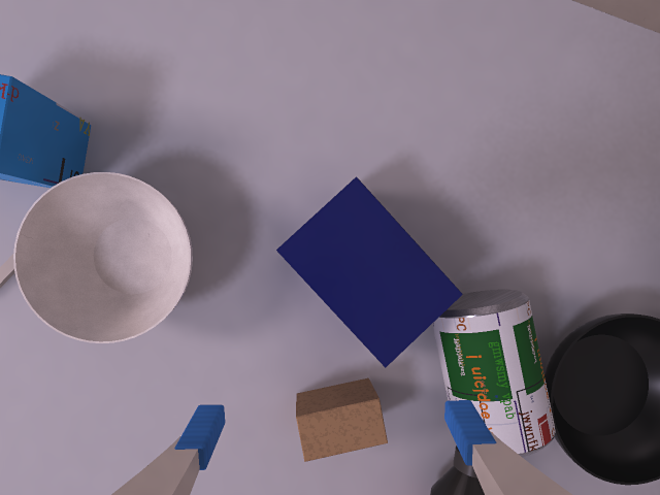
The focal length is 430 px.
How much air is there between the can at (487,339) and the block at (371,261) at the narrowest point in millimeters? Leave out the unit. 5
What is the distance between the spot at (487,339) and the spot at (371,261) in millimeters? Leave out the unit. 98
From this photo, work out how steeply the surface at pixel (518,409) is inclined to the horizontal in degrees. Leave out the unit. 1
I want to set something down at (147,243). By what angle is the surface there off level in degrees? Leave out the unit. 0
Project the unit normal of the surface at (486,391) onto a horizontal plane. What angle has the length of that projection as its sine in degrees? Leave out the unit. 31
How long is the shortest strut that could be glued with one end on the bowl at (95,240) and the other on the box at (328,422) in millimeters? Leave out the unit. 117
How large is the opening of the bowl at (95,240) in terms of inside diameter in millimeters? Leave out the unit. 115
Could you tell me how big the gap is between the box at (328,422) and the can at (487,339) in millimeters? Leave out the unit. 55
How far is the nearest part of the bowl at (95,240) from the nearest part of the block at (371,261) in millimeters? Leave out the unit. 60
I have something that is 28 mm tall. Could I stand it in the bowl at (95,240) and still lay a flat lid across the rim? yes
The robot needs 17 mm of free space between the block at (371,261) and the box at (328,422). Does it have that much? yes
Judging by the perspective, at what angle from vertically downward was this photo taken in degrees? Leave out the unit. 4
